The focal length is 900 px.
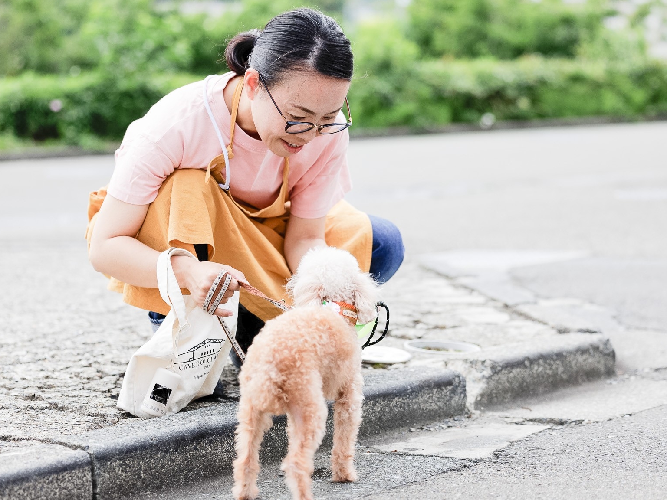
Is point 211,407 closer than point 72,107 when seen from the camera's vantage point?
Yes

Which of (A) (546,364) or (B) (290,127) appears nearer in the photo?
(B) (290,127)

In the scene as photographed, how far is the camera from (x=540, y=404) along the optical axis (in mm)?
3949

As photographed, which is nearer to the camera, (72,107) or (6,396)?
(6,396)

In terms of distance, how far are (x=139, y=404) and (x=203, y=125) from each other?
1040mm

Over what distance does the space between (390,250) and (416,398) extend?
0.68m

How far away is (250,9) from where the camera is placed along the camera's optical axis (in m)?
25.3

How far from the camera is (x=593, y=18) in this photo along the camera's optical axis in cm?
2996

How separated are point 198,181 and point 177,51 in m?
17.4

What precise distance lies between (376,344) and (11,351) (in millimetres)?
1692

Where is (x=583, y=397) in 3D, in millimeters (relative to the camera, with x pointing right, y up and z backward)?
(1126, -664, -4031)

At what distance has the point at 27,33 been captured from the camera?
73.4ft

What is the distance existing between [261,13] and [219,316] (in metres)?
23.0

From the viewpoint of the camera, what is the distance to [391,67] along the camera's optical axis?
22.1 m

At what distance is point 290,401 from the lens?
2653mm

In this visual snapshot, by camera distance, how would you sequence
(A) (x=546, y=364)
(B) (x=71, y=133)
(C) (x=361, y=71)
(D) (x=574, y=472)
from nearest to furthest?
(D) (x=574, y=472), (A) (x=546, y=364), (B) (x=71, y=133), (C) (x=361, y=71)

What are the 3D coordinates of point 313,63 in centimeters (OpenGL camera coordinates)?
(-7, 62, -300)

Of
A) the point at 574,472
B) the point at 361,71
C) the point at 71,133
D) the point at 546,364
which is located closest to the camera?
the point at 574,472

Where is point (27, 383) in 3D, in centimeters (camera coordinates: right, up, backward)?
(-124, -54, -365)

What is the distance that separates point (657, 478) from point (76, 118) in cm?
1649

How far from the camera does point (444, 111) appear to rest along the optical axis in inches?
882

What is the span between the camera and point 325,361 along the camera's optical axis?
108 inches

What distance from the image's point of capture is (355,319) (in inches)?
114
